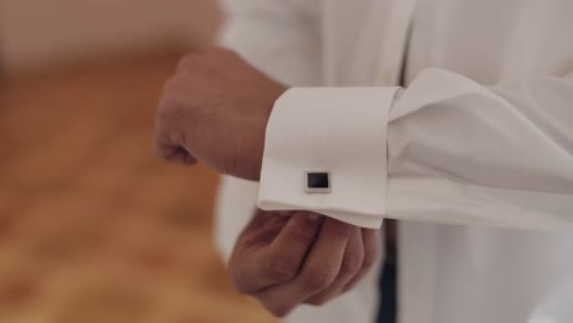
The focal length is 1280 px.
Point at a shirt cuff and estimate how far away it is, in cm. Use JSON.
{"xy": [328, 151], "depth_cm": 85.7}
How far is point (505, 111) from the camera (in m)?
0.817
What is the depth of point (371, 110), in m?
0.854
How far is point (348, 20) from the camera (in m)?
1.011
